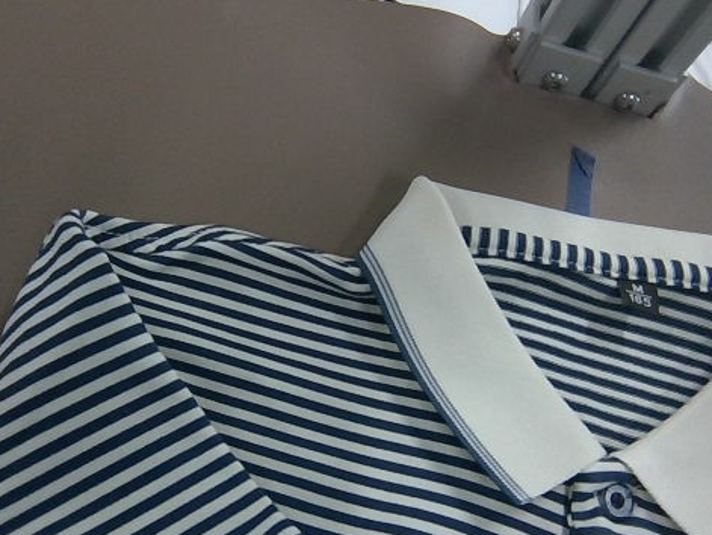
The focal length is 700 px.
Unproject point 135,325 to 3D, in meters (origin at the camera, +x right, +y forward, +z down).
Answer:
(-0.068, 0.212, 0.018)

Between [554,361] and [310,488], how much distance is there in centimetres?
10.0

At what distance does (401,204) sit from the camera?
253mm

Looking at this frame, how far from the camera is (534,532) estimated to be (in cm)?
21.7

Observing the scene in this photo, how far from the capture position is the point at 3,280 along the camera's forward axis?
22.1 centimetres

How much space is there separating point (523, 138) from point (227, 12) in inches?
5.35

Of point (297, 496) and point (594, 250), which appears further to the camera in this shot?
point (594, 250)

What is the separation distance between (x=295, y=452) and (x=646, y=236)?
0.530ft

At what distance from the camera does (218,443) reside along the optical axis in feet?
0.66

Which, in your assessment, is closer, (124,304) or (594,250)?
(124,304)

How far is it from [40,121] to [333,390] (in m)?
0.15

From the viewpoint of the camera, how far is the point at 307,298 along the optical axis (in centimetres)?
24.0

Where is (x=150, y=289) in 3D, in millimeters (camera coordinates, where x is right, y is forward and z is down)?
(-68, 228, 7)

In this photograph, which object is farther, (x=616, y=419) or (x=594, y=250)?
(x=594, y=250)

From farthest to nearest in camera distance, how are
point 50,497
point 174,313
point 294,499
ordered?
point 174,313
point 294,499
point 50,497

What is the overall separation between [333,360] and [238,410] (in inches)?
1.43

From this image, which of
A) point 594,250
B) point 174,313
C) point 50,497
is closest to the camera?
point 50,497

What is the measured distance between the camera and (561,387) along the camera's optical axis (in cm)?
24.7

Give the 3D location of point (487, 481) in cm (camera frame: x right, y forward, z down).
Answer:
(4.1, 22.2, 6.8)

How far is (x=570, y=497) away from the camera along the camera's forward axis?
224 mm

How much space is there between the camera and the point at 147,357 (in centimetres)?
20.7

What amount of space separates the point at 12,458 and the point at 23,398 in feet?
0.06

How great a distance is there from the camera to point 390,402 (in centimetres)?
22.9
